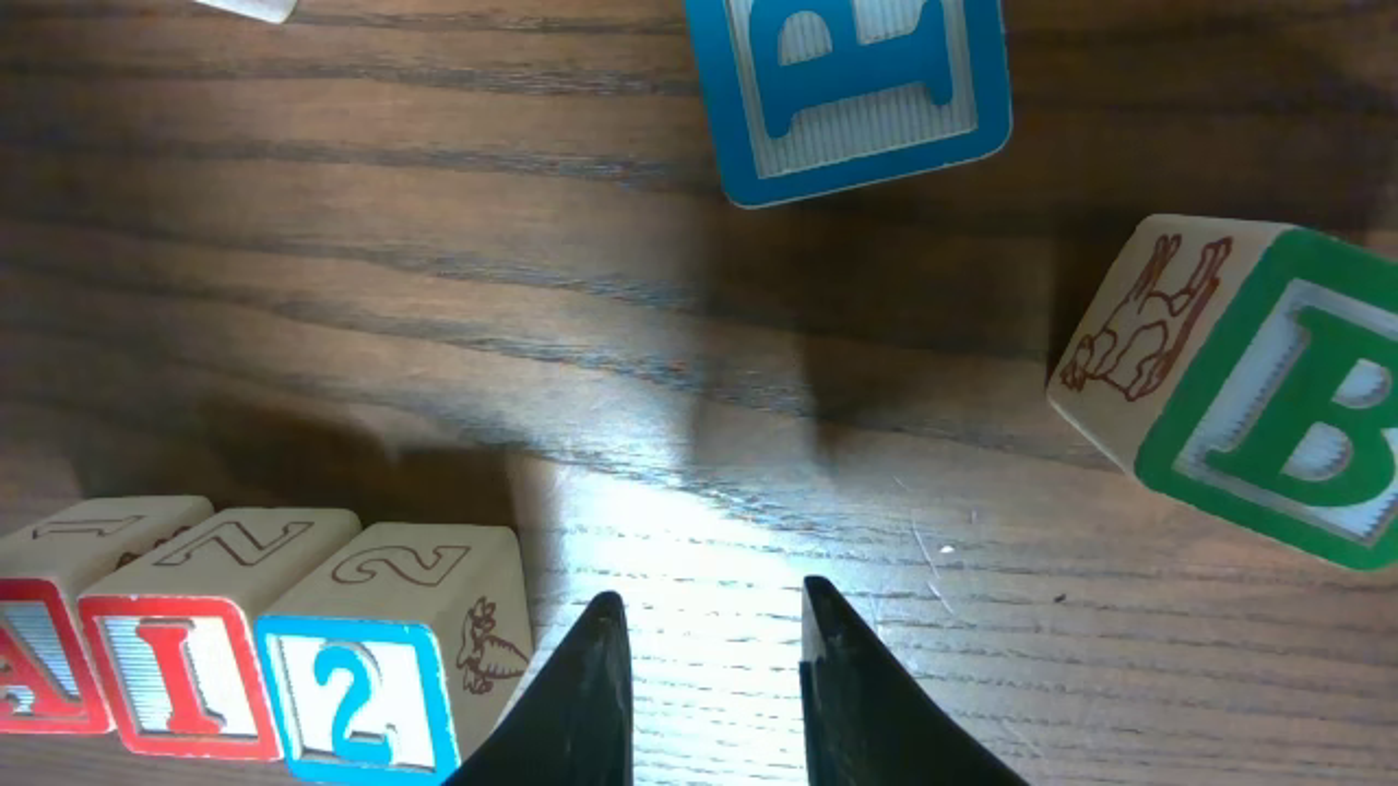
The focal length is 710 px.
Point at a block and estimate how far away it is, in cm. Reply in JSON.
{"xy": [1219, 380], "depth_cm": 7.4}
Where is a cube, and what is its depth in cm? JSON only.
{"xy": [396, 647], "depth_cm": 10.1}
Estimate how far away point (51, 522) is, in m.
0.13
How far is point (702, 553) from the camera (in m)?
0.12
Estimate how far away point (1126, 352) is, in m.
0.09
